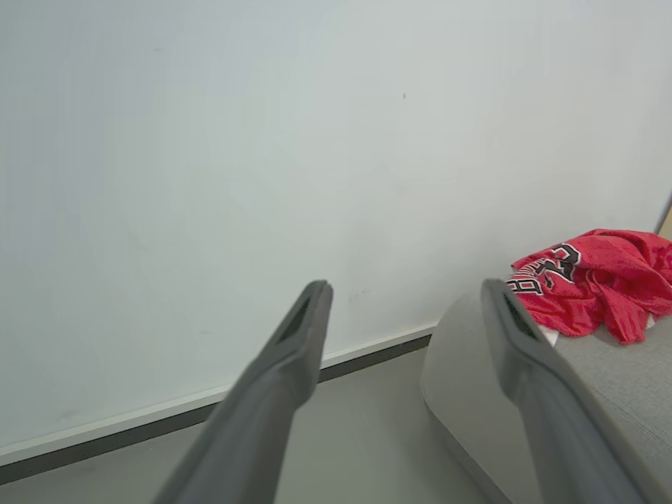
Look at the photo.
Report the depth value at the point at column 460, row 46. 62.8 cm
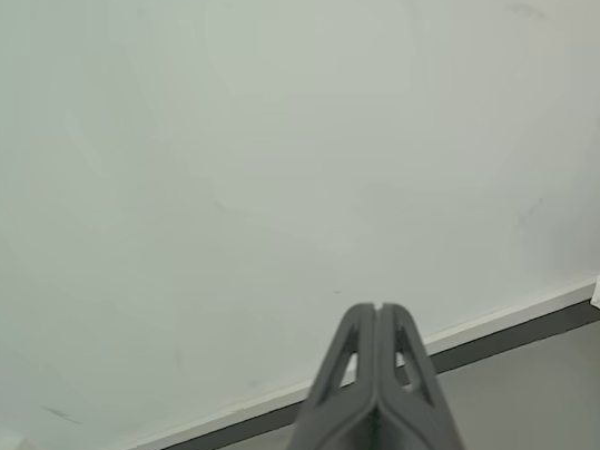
Report the depth value at the point at column 311, row 262. 74.7 cm
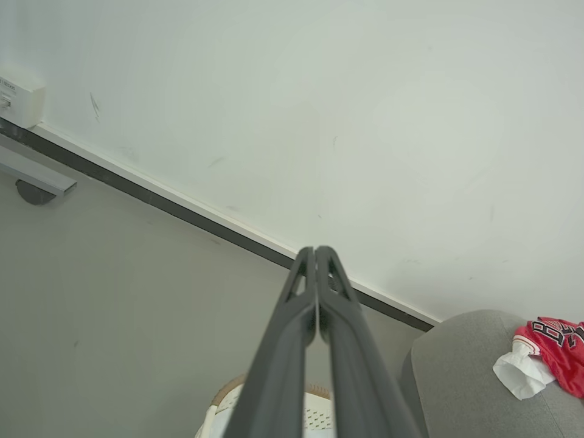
Report the depth value at the point at column 578, row 264. 74.8 cm
